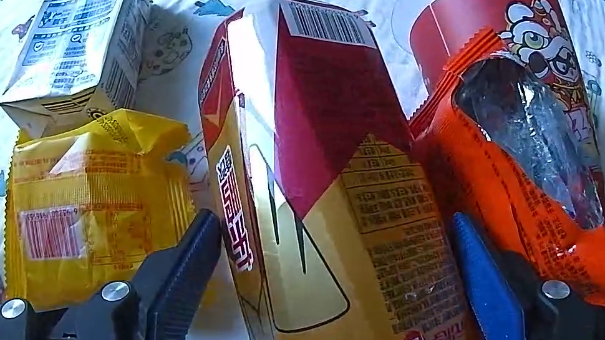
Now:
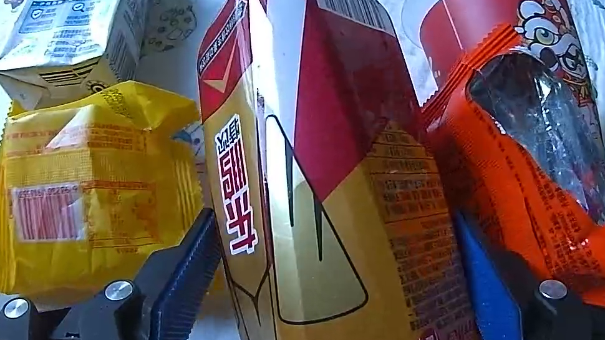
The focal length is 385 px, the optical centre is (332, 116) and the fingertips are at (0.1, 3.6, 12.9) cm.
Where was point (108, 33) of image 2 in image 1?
[103, 63]
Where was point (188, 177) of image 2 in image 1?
[181, 196]
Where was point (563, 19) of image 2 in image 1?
[554, 21]
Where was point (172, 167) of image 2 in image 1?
[166, 187]
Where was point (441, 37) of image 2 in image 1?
[430, 44]
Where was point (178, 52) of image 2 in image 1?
[175, 75]
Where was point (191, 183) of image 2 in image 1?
[184, 202]
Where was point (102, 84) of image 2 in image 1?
[101, 111]
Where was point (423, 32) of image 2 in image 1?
[413, 40]
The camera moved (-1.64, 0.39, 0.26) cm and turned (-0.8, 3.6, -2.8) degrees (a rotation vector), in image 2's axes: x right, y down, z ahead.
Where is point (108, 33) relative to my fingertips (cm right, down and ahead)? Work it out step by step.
Match in image 1: (103, 63)
Lens distortion: too large to triangulate
Depth ≈ 14.3 cm
Right of the camera ≈ -9.6 cm
Down from the camera ≈ -3.6 cm
Offset = (right, down, depth) - fingertips = (-9.6, -3.6, 14.3) - (0.1, 3.6, 12.9) = (-9.7, -7.2, 1.4) cm
Would closing now pinch that exact spot? no
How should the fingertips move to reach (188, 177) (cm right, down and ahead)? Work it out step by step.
Match in image 1: (181, 196)
Lens distortion: large, but it has little effect on this depth
With the camera's turn undone = (181, 196) rotated by (0.8, -3.6, 2.8) degrees = (149, 184)
Shift in x = 149 - 188 = -39 px
Pixels from centre = 149 - 332 = -183 px
Depth = (focal length × move right - pixels from centre × move ahead) / shift = (385 × (-1.64) - (-183) × 0.26) / (-39) = (-631.4 - (-47.58)) / (-39) = -583.82 / (-39) = 15.0 cm
Right of the camera ≈ -5.9 cm
Down from the camera ≈ 2.5 cm
Offset = (right, down, depth) - fingertips = (-5.9, 2.5, 15.0) - (0.1, 3.6, 12.9) = (-6.0, -1.1, 2.1) cm
Would closing now pinch that exact spot? no
